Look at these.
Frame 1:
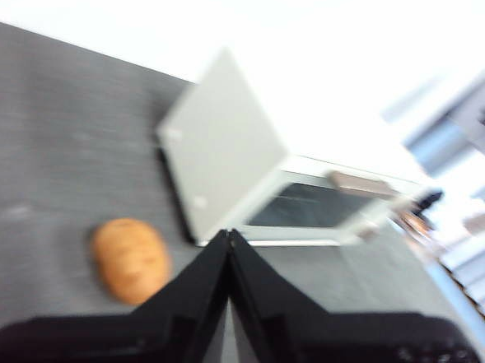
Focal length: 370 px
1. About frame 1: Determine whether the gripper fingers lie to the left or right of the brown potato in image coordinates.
Right.
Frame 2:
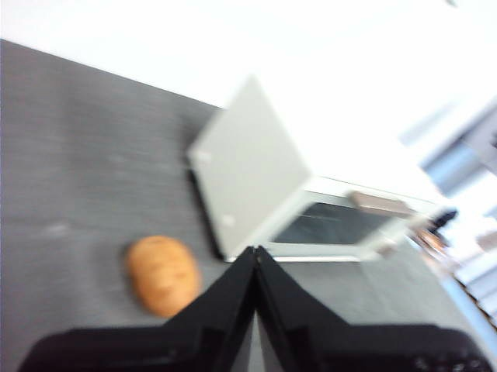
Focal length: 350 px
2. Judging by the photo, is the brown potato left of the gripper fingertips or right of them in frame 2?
Left.
